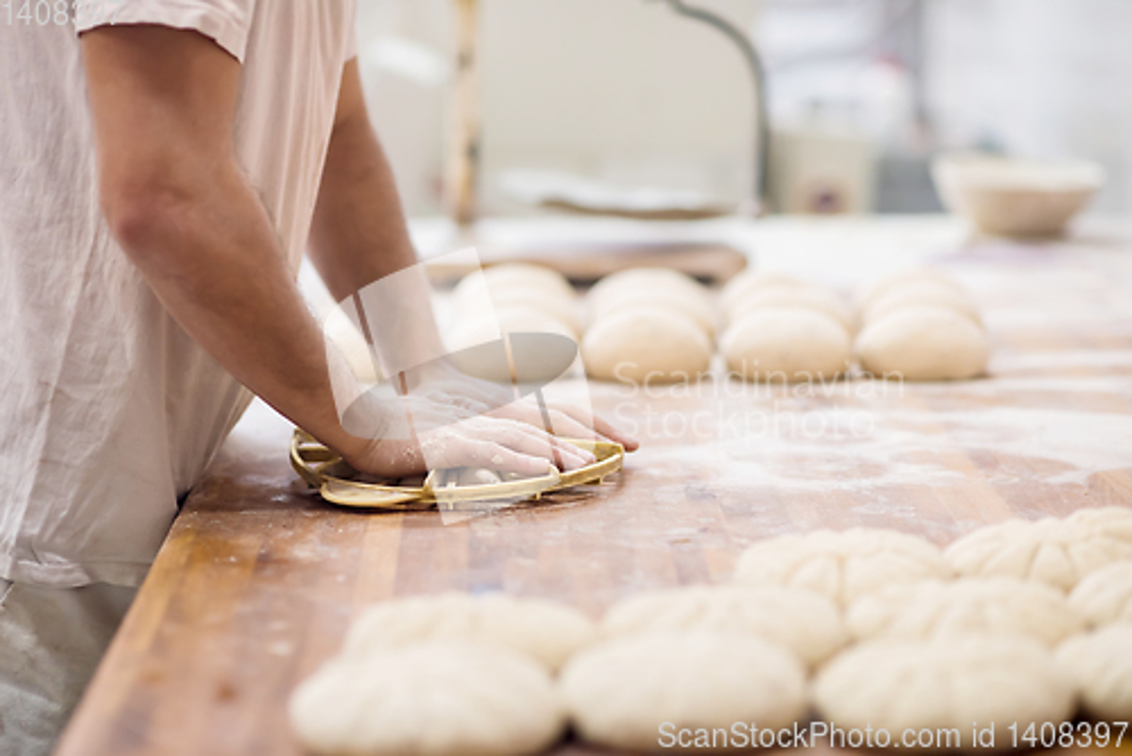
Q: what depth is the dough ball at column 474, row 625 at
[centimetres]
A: 83.9
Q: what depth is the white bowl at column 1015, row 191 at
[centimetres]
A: 213.2
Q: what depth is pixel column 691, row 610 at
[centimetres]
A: 84.7
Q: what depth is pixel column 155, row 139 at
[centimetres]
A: 89.8
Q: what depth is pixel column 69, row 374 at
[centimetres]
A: 101.4
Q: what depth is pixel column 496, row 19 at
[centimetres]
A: 262.6
